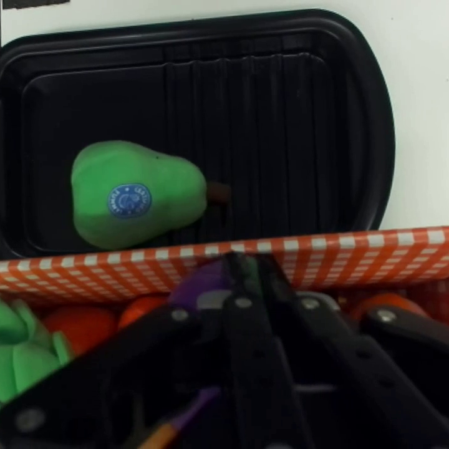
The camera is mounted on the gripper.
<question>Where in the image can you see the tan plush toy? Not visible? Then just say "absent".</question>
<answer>absent</answer>
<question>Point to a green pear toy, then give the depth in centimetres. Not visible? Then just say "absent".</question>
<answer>(136, 189), 24.1 cm</answer>
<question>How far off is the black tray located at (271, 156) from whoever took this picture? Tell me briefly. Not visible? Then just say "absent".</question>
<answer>The camera sees the black tray located at (271, 156) at a depth of 29.1 cm.</answer>
